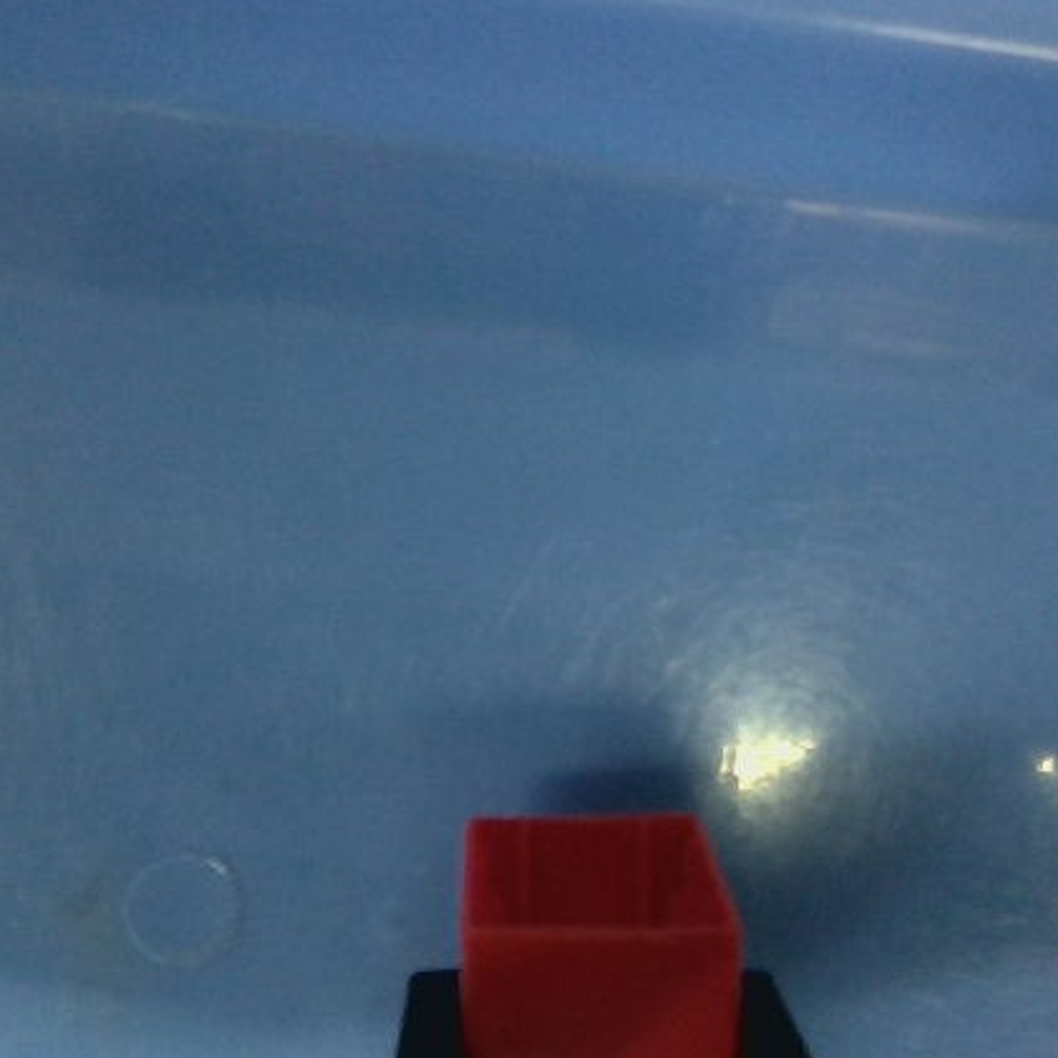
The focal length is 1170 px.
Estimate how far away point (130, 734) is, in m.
0.166
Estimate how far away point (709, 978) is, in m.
0.135
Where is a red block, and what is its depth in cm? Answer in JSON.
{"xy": [597, 988], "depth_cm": 13.4}
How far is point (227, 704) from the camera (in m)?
0.167
